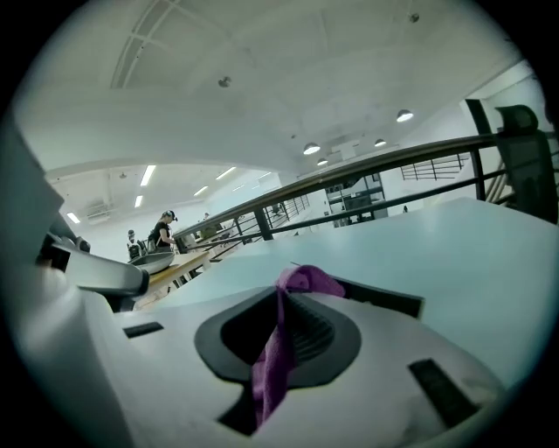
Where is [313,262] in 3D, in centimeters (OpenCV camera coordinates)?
(9.5, 11.9, 36.9)

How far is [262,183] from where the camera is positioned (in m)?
5.720

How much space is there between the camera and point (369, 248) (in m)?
0.319

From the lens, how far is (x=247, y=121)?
3.038 meters

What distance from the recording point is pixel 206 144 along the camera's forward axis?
2188 millimetres

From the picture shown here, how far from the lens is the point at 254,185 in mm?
5803

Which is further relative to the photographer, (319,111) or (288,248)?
(319,111)

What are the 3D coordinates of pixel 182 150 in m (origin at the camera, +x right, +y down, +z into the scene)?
(-1.662, -1.200, 1.785)

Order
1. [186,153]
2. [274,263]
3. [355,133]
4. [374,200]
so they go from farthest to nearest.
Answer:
[374,200]
[355,133]
[186,153]
[274,263]

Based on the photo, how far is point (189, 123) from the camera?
1.792m

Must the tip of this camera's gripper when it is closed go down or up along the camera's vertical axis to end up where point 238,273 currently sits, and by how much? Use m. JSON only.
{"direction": "down", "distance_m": 0.135}

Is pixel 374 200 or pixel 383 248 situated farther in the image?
pixel 374 200

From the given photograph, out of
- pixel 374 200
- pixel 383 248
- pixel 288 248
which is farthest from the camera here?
pixel 374 200

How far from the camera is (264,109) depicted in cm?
278.6

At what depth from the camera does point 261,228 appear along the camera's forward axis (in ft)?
2.893

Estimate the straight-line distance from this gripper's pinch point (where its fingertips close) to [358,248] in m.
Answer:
0.334

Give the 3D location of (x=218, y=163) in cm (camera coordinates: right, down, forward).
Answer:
(-130.8, -123.2, 251.1)

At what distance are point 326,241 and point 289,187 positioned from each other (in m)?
0.371

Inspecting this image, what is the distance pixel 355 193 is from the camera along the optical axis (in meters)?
6.570

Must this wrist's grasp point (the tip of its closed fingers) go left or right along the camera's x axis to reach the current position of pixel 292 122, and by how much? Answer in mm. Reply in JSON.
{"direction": "right", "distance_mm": 367}

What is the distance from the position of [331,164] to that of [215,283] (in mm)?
6963

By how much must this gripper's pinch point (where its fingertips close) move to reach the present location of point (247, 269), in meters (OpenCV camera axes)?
(-0.114, 0.123, 0.355)

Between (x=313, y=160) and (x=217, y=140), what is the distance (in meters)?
5.172

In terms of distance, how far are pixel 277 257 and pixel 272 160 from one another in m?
4.520

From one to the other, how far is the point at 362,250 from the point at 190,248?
6.257 feet

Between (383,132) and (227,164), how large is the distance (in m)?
6.302

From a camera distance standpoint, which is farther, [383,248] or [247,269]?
[247,269]
